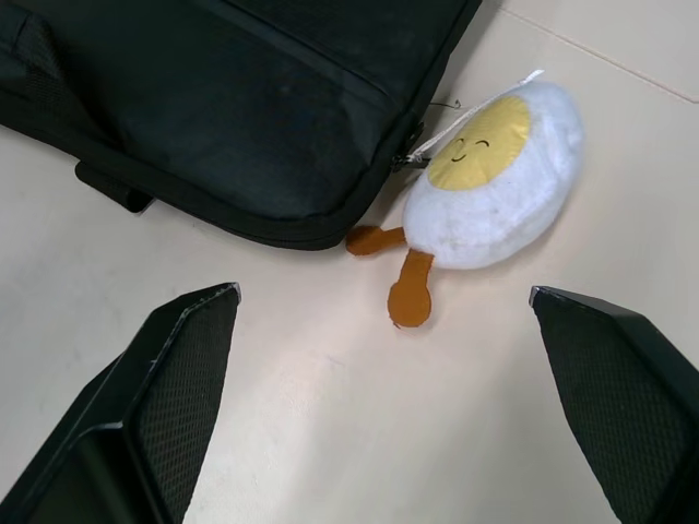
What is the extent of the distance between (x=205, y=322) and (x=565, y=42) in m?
0.265

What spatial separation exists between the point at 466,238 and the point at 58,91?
18.5 cm

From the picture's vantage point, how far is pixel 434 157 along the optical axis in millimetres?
198

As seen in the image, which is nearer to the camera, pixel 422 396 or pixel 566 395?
pixel 566 395

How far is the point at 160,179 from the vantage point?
190mm

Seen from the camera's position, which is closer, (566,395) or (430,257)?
(566,395)

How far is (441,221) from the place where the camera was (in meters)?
0.176

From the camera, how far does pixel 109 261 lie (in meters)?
0.197

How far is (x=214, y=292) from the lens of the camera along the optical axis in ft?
0.290

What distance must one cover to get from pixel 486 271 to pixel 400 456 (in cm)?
8.4

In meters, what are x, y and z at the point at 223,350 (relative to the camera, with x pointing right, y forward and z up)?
(-0.027, 0.091, -0.019)

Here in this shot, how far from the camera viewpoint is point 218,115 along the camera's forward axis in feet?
0.616

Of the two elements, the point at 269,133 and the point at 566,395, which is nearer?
the point at 566,395

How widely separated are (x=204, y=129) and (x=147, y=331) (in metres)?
0.138

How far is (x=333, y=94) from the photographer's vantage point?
192 millimetres

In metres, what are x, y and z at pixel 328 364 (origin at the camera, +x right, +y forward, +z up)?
(-0.009, 0.179, -0.042)

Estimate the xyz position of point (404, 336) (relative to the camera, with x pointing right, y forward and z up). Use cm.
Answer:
(2.3, 17.9, -3.1)

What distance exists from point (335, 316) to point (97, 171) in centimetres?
14.0

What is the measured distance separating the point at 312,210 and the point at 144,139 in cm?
8.3

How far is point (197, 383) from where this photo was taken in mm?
75

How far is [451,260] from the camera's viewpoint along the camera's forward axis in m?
0.177
